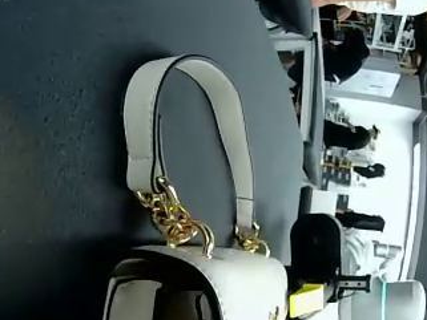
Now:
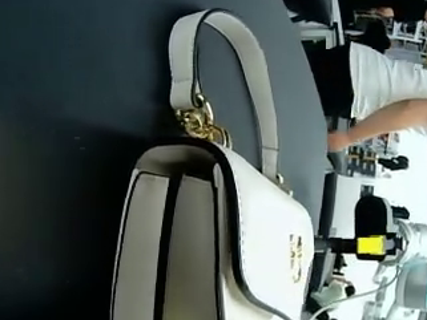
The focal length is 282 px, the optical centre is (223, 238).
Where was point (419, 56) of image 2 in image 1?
[398, 65]
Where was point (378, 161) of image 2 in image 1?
[353, 169]
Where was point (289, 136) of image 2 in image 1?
[266, 168]
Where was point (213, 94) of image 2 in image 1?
[175, 149]
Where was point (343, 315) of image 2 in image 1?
out of view
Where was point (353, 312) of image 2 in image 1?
out of view
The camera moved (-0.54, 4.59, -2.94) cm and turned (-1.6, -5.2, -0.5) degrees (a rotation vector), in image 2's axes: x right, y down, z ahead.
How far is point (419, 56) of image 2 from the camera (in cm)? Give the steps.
In image 1: (398, 65)
Lens distortion: too large to triangulate
Depth ≈ 278.5 cm
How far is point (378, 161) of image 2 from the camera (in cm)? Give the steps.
In image 1: (353, 169)
Lens distortion: too large to triangulate
Depth ≈ 375.2 cm
